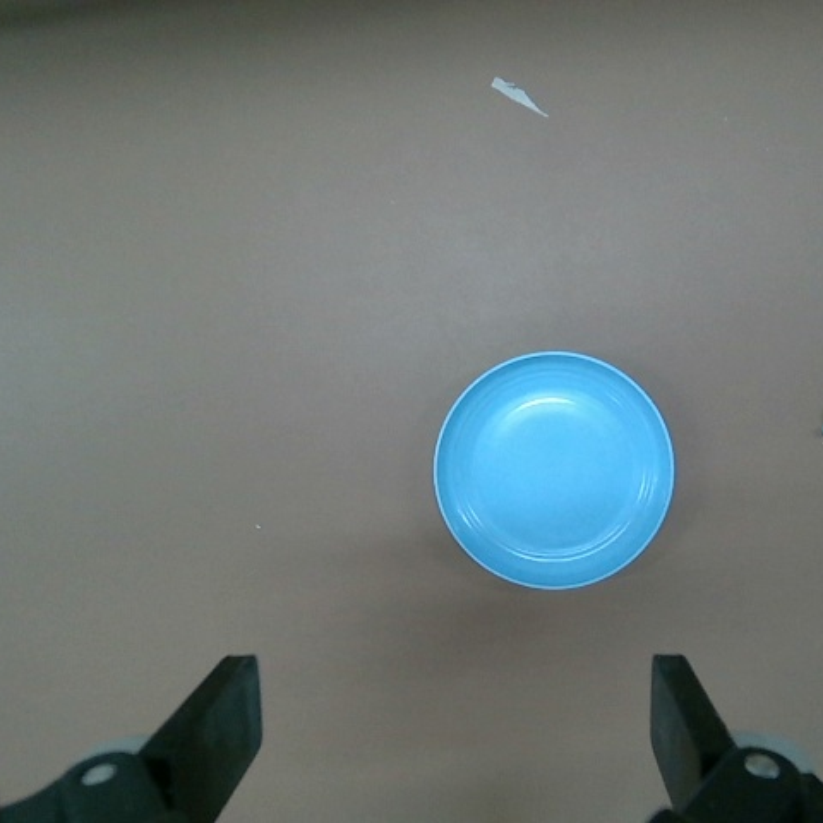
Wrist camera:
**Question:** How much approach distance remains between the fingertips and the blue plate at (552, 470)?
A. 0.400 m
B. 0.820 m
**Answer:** A

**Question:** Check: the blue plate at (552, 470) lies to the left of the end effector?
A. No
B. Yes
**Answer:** A

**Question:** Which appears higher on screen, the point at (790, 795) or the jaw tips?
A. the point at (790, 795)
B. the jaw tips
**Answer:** B

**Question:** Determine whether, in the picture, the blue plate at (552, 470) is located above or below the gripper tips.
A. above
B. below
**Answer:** A

